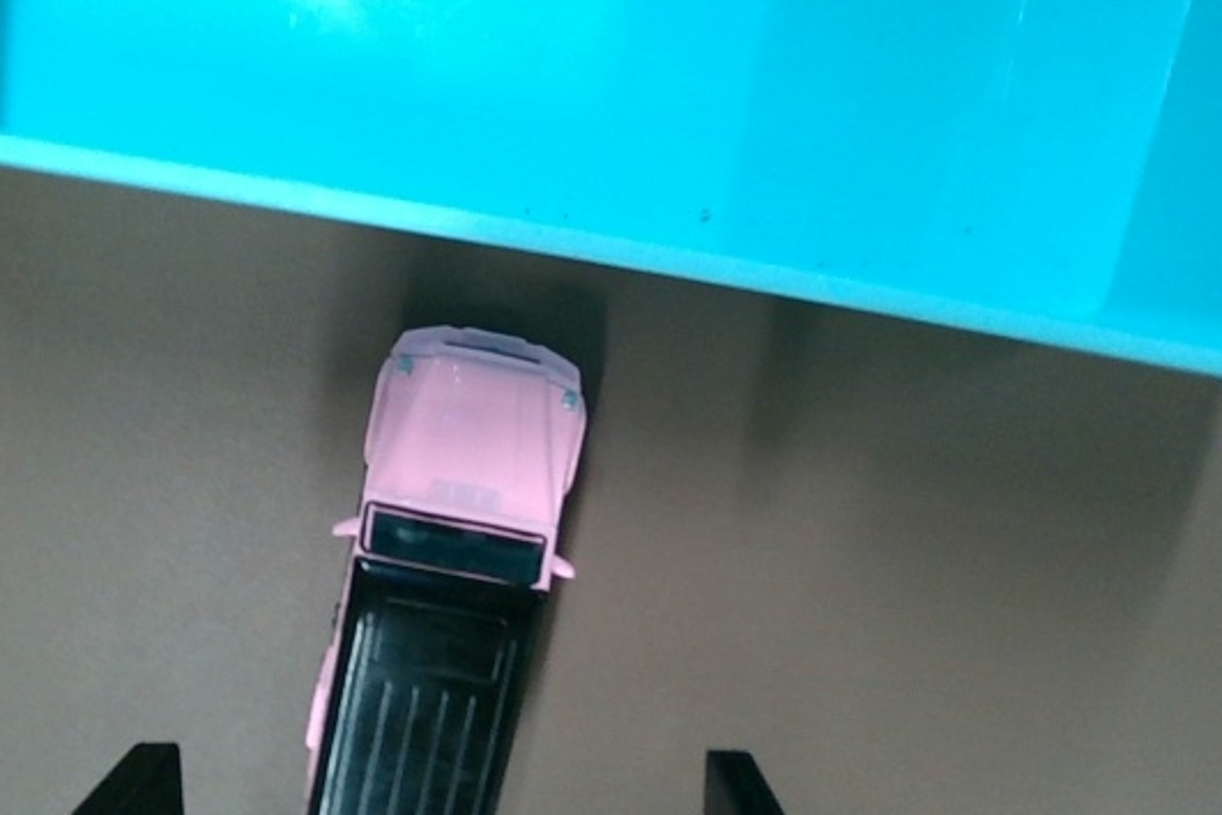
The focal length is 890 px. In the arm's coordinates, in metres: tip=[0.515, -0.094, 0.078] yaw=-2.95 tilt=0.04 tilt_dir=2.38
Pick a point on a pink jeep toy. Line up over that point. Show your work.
Pink jeep toy: at (475, 433)
Spot straight below the gripper: (456, 686)
Error right in the picture ≈ 0.005 m
Error up in the picture ≈ 0.055 m
Picture right, in the arm's axes = (cos(yaw), sin(yaw)) = (cos(-2.95), sin(-2.95)) = (-0.982, -0.190)
Picture up, in the arm's axes = (-sin(yaw), cos(yaw)) = (0.190, -0.982)
Move = error right · picture right + error up · picture up = 0.005 · (-0.982, -0.190) + 0.055 · (0.190, -0.982) = (0.006, -0.055) m
Target = tip + move = (0.515, -0.094) + (0.006, -0.055) = (0.521, -0.149) m
Distance to move = √(0.006² + (-0.055)²) = 0.055 m
Lined up to begin with (within 0.02 m)? 0.055 ≥ 0.02, so no
